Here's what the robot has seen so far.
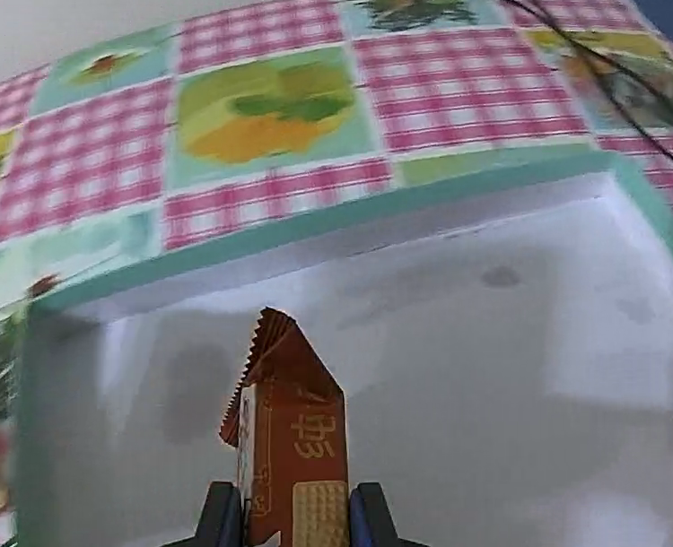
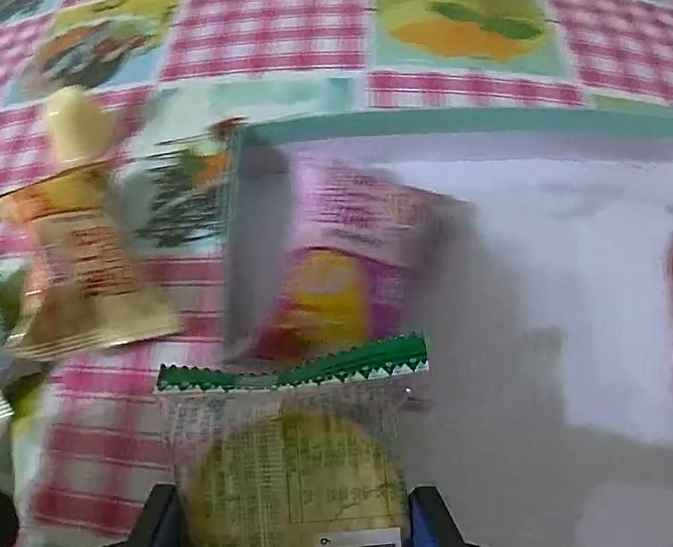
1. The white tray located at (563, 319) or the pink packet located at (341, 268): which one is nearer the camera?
The pink packet is closer.
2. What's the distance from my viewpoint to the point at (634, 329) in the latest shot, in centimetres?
Looks like 20.3 centimeters.
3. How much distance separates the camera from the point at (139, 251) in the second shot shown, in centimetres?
Roughly 24.1 centimeters from the viewpoint.
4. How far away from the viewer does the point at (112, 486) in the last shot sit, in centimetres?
Estimated at 18.2 centimeters.
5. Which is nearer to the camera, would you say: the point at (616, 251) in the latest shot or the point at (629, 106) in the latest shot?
That's the point at (616, 251) in the latest shot.
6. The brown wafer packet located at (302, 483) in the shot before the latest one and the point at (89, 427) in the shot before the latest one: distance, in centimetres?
14.7 centimeters
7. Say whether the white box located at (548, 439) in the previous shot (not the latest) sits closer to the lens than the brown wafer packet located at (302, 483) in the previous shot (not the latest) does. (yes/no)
No
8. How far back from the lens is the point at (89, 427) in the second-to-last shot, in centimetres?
I'd say 21.3 centimeters.
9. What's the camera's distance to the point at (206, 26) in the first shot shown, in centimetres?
About 40.2 centimeters.
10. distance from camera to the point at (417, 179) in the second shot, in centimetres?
24.7 centimeters or so.
